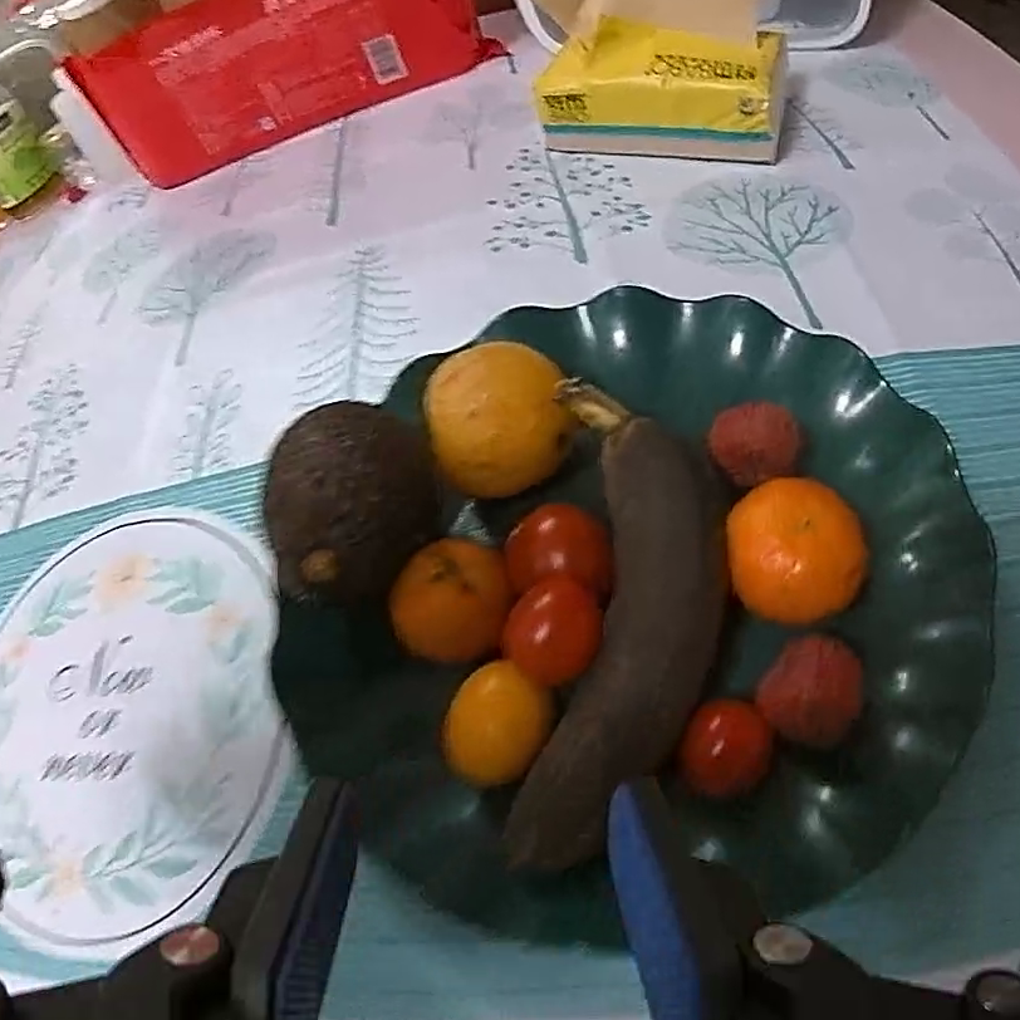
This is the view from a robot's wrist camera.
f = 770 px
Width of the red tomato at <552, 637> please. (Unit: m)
0.027m
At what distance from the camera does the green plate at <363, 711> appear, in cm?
24.5cm
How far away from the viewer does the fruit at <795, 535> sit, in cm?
20.8cm
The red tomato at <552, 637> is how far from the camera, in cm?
21.3cm
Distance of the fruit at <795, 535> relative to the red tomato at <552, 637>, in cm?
7.7cm
